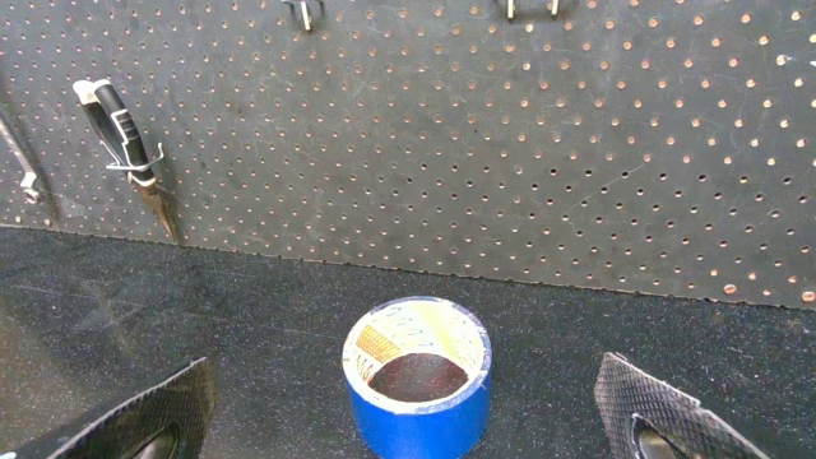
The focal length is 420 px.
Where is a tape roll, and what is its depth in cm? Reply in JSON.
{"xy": [415, 327], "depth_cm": 29.3}
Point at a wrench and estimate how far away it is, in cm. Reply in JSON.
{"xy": [32, 193], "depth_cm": 49.0}
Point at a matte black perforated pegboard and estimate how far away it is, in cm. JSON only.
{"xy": [574, 148], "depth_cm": 31.7}
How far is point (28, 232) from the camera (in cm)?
52.2
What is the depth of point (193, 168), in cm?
41.9
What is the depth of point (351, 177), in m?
0.38
